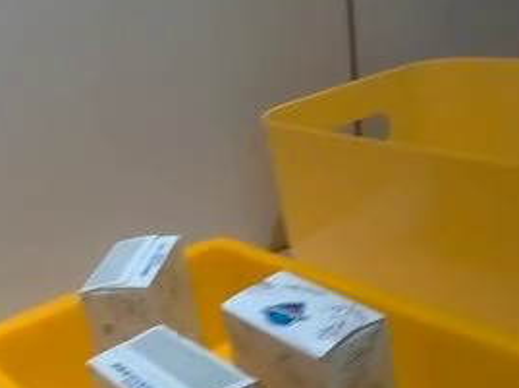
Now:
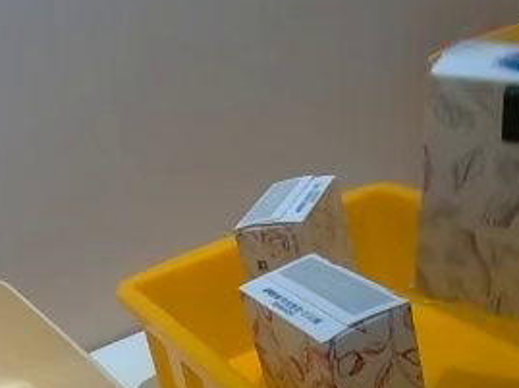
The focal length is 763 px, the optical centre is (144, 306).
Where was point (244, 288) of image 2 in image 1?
[92, 362]
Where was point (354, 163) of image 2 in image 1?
[193, 212]
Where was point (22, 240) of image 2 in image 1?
out of view
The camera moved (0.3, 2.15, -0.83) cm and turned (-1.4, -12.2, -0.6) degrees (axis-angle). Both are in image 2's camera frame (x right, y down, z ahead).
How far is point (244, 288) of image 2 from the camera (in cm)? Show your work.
In image 1: (92, 362)
Lens distortion: small
Corrected for the turn = (92, 362) rotated by (1.4, 12.2, 0.6) degrees = (255, 344)
Parallax in y = 344 − 288 = 56 px
Pixels from centre = 344 − 306 = 38 px
Depth = (focal length × move down − pixels from centre × move ahead) / parallax = (763 × 2.15 − 38 × (-0.83)) / 56 = (1640.45 − (-31.54)) / 56 = 1671.99 / 56 = 29.9 cm
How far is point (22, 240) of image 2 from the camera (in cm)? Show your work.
In image 1: out of view, so can't triangulate
Estimated depth ≈ 47.8 cm
